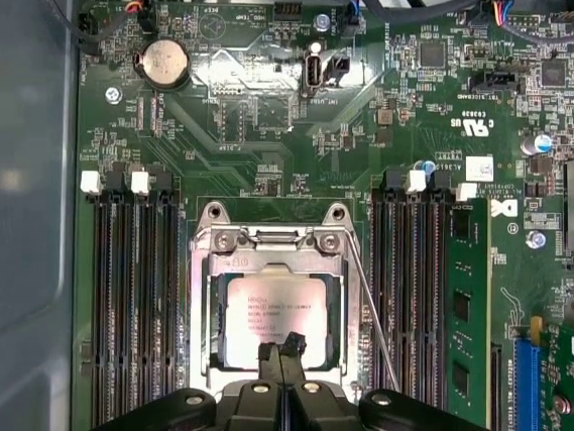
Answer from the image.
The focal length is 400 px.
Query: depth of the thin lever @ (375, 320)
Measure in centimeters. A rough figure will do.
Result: 18 cm
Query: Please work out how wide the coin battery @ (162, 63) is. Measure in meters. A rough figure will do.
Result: 0.02 m
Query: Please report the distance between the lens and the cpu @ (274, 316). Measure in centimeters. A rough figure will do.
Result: 17 cm
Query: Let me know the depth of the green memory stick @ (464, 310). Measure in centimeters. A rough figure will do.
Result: 16 cm
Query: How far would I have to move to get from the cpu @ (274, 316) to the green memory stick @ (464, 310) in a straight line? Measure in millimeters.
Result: 79 mm
